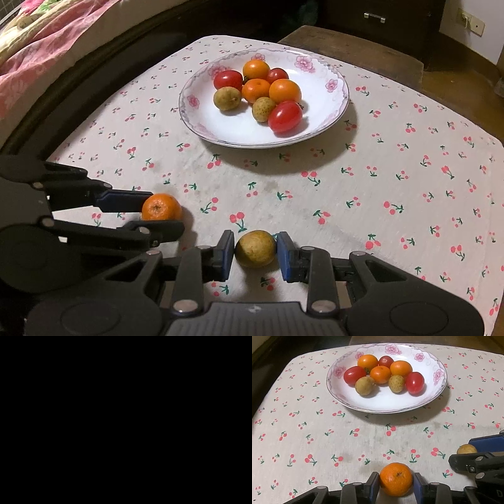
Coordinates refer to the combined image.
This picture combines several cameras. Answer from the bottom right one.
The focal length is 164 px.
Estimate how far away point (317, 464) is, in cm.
18.5
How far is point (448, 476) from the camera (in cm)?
18.2
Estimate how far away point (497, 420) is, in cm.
22.8
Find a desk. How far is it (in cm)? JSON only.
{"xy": [310, 427], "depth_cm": 21.3}
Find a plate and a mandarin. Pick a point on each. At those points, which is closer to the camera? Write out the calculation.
Plate: pixel (433, 393), depth ≈ 21.2 cm
Mandarin: pixel (396, 479), depth ≈ 14.3 cm
Comparison: 14.3 < 21.2
Closer to the camera: mandarin
